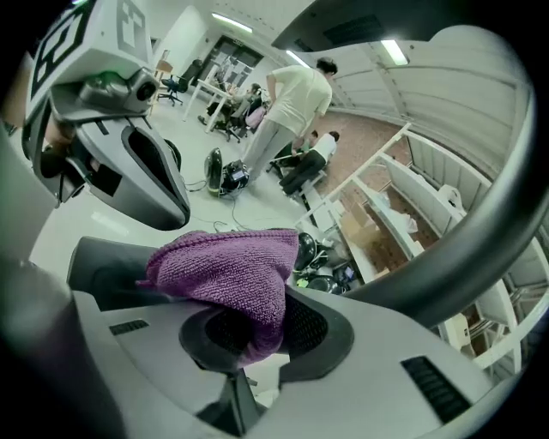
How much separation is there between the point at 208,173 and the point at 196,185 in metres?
0.221

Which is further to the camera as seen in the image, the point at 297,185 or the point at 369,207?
the point at 297,185

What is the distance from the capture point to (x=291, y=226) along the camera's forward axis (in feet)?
5.975

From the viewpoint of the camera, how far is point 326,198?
1588mm

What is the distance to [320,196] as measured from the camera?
2618 millimetres

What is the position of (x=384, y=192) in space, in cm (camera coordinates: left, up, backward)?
(-122.8, 29.5, -112.4)

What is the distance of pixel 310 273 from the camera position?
3.847 ft

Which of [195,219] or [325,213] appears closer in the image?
[195,219]

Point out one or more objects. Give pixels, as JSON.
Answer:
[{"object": "cloth", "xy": [227, 270]}]

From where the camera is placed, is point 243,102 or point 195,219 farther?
point 243,102

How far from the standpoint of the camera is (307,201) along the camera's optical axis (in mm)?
2858

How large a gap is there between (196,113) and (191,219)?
3.008 metres

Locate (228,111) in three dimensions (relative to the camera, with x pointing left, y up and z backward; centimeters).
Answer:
(84.6, 214.5, -206.6)

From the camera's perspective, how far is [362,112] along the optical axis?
2331 mm

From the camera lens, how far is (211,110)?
200.9cm

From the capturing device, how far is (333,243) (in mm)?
1220

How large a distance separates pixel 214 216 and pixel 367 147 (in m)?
2.936

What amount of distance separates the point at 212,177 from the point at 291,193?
5.471 ft
